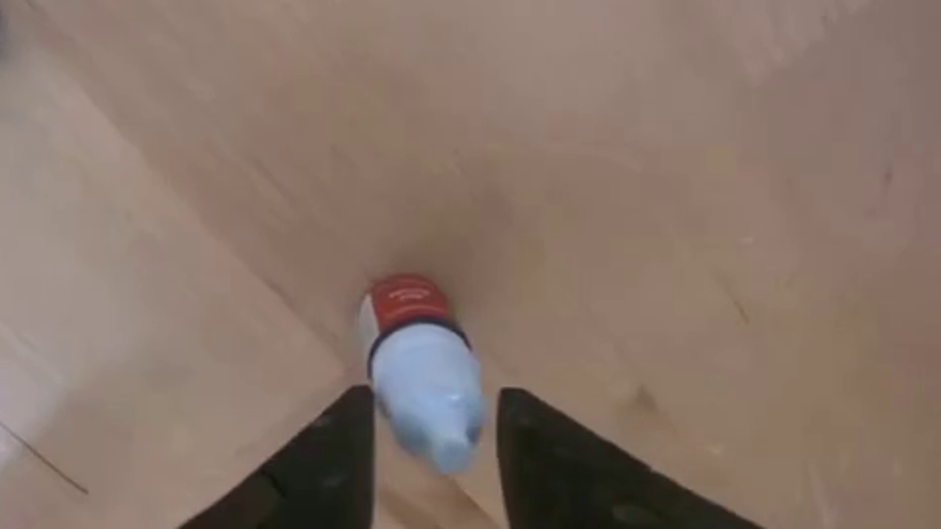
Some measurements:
### Distance and direction, both horizontal and vertical, from the gripper's aim to the red bottle at pixel x=419, y=364?
left by 6 mm and up by 11 mm

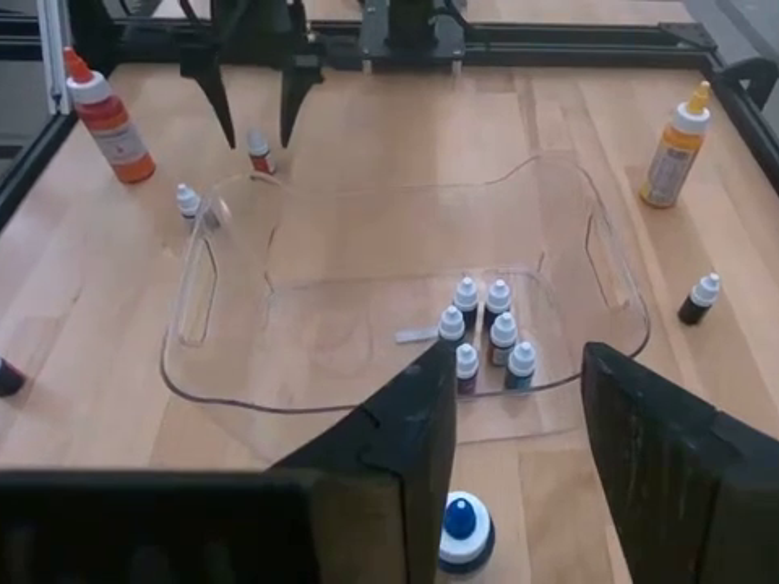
### Distance and direction, both horizontal and vertical, from the gripper's aim to the blue-capped bottle at pixel x=461, y=524?
left by 13 mm and down by 118 mm

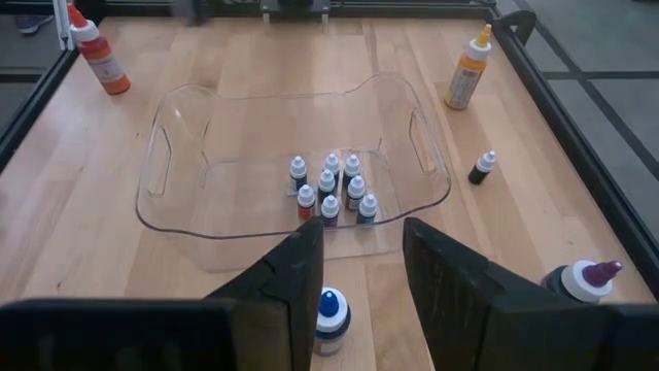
### Distance and direction, both horizontal and vertical, from the gripper's aim to the blue-capped bottle at pixel x=330, y=318?
left by 11 mm and down by 112 mm

